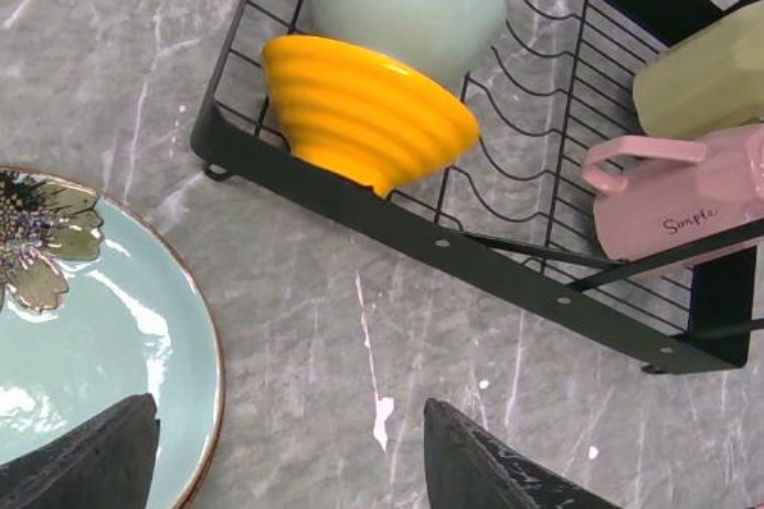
> Measure longest side of the orange-yellow bowl. Use cm. Reply in plain English.
The longest measurement of the orange-yellow bowl is around 10.8 cm.
> Please tell me the depth of the orange-yellow bowl as seen from the camera. Use cm. Reply in plain English.
The camera's distance to the orange-yellow bowl comes out to 32.1 cm.
> How much is the width of the orange-yellow bowl? Use cm. Reply in plain English.
The breadth of the orange-yellow bowl is about 6.2 cm.
